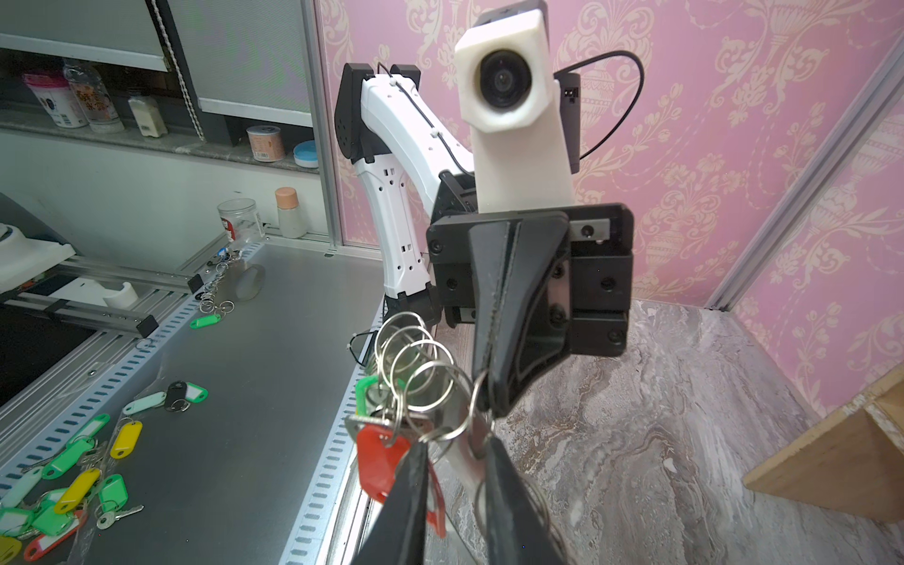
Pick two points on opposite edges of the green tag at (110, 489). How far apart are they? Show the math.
Real span ~ 4.1 cm
Opposite edges: (108, 477), (116, 510)
Span in pixels = sqrt((116 - 108)**2 + (510 - 477)**2) = 34 px
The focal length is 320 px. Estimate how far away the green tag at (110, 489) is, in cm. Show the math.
Depth = focal length * real span / span in pixels = 320 * 4.1 / 34 = 38.6 cm
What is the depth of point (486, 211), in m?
0.175
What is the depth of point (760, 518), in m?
0.443
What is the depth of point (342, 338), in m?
0.603
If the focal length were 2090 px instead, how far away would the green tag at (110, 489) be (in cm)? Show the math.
Depth = focal length * real span / span in pixels = 2090 * 4.1 / 34 = 252.0 cm
